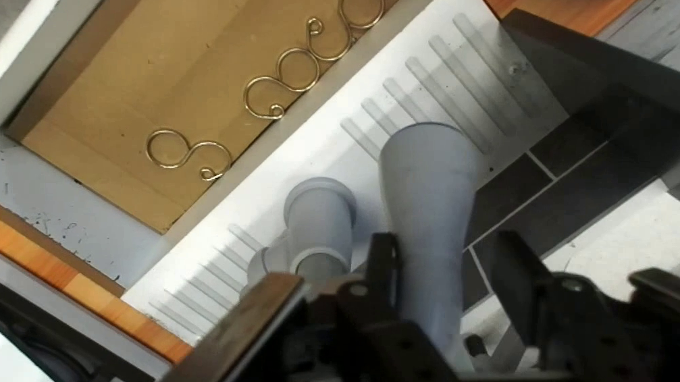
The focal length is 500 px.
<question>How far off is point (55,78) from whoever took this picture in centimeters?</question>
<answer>approx. 40.0cm</answer>
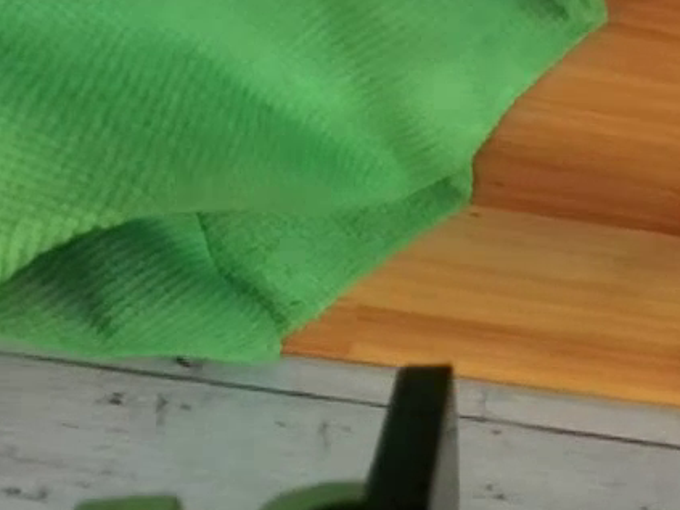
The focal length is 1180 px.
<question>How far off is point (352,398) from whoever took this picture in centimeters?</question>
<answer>approx. 28.3cm</answer>
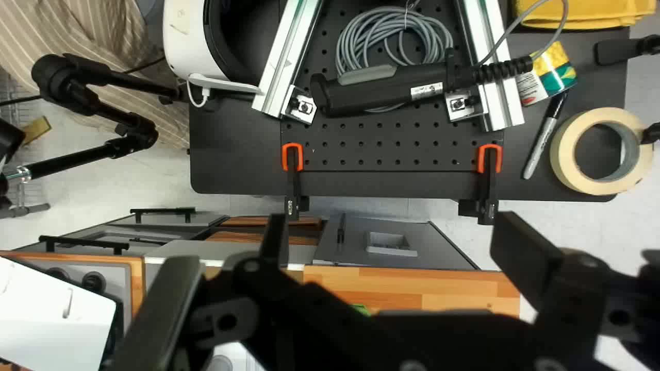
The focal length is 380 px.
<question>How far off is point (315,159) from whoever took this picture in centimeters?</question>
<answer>approx. 54.6cm</answer>
